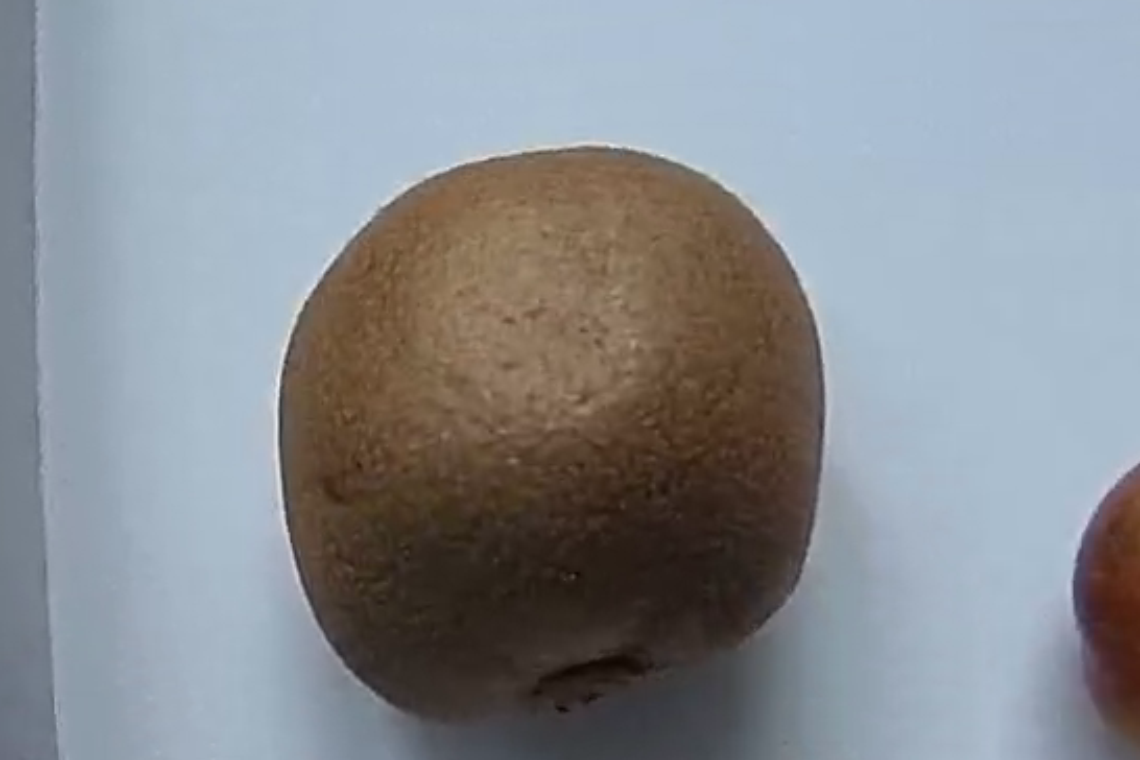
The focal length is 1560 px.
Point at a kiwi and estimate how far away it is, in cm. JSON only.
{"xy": [550, 389], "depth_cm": 12.3}
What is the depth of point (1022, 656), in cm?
16.3
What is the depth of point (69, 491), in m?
0.168
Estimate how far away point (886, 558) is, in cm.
16.5
